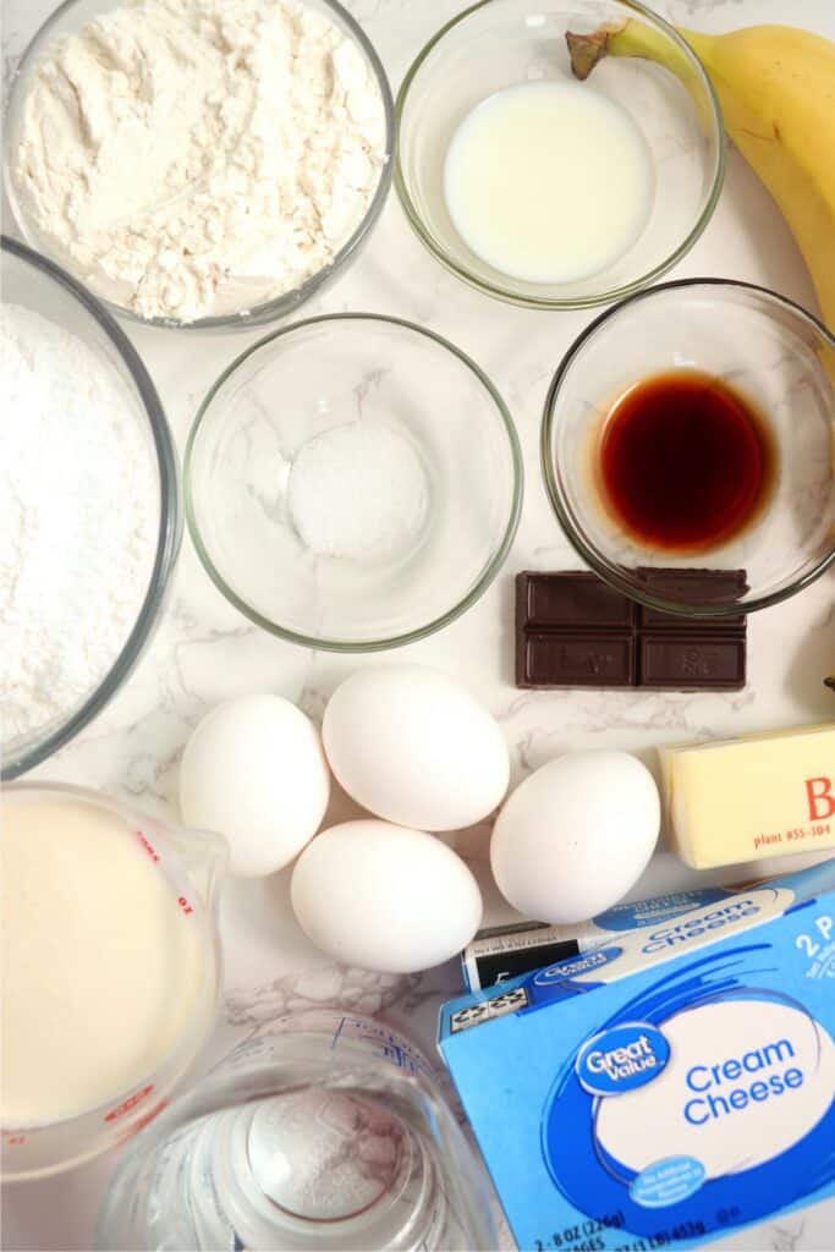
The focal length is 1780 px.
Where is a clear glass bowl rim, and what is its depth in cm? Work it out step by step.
Position in the image: (363, 642)
Edge pixels: (203, 565), (511, 422)
Span in the image = √((511 − 203)² + (565 − 422)²) = 340 px
Actual span ≈ 9.9 cm
Distance from the camera = focal length × actual span ÷ span in the image = 1780 × 9.9 ÷ 340 = 51.8 cm
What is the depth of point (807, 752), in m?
0.517
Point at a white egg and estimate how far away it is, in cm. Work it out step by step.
Position in the image: (383, 896)
Edge pixels: (294, 874), (478, 922)
Span in the image = √((478 − 294)² + (922 − 874)²) = 190 px
Actual span ≈ 5.5 cm
Distance from the camera = focal length × actual span ÷ span in the image = 1780 × 5.5 ÷ 190 = 51.5 cm
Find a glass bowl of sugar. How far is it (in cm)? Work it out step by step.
Position in the image: (353, 483)
Edge pixels: (203, 561), (504, 404)
Span in the image = √((504 − 203)² + (561 − 404)²) = 339 px
Actual span ≈ 10.3 cm
Distance from the camera = focal length × actual span ÷ span in the image = 1780 × 10.3 ÷ 339 = 54.1 cm
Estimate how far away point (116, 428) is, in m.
0.505
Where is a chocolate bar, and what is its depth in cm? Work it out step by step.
Position in the image: (626, 633)
Edge pixels: (516, 631), (743, 636)
Span in the image = √((743 − 516)² + (636 − 631)²) = 227 px
Actual span ≈ 6.9 cm
Distance from the camera = focal length × actual span ÷ span in the image = 1780 × 6.9 ÷ 227 = 54.1 cm
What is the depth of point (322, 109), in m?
0.514
